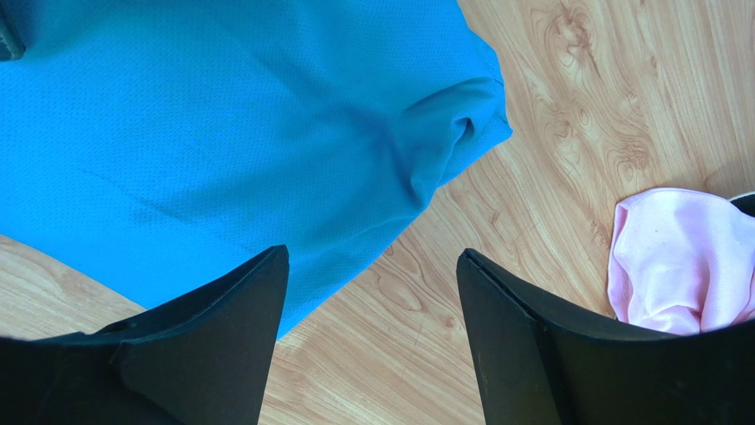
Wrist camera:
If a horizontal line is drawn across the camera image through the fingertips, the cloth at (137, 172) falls above it.
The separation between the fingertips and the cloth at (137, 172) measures 113 mm.
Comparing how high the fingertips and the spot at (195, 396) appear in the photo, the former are higher.
